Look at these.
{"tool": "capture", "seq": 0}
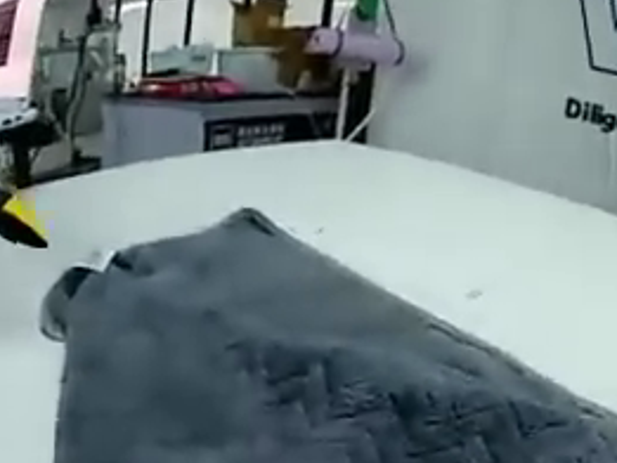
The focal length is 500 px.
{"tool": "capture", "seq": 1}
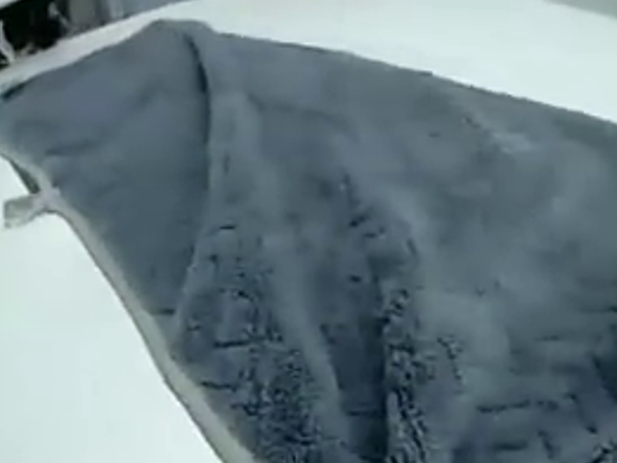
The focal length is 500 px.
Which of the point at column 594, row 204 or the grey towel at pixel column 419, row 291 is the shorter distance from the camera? The grey towel at pixel column 419, row 291
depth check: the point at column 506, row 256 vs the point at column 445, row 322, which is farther The point at column 506, row 256
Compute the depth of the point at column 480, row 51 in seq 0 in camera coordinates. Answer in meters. 2.52 m
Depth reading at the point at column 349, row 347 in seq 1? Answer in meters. 0.17 m
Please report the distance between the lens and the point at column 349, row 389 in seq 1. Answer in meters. 0.15 m
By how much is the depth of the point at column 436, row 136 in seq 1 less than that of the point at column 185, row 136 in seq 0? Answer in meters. 2.11 m
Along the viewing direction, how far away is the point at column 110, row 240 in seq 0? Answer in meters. 0.55 m
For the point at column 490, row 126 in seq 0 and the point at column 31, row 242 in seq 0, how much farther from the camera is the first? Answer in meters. 2.20 m
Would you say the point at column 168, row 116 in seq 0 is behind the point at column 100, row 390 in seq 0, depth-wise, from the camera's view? Yes
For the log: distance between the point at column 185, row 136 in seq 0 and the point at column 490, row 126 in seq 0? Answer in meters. 1.60 m
